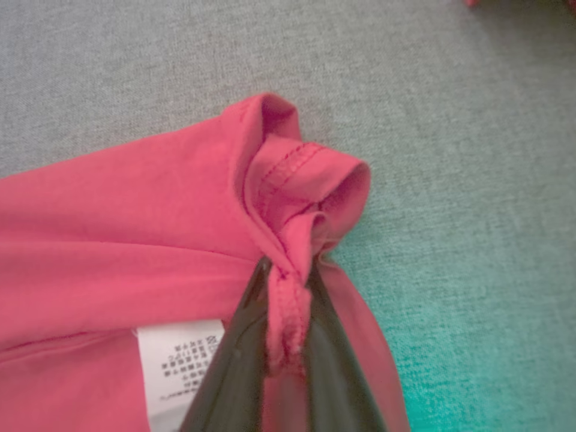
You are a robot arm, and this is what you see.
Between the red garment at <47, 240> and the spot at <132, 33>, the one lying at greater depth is the spot at <132, 33>.
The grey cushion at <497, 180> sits 10.1 centimetres from the camera.
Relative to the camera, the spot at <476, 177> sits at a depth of 10.2 centimetres.
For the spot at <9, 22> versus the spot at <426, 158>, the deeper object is the spot at <9, 22>.
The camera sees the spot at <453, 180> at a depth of 10.3 centimetres.
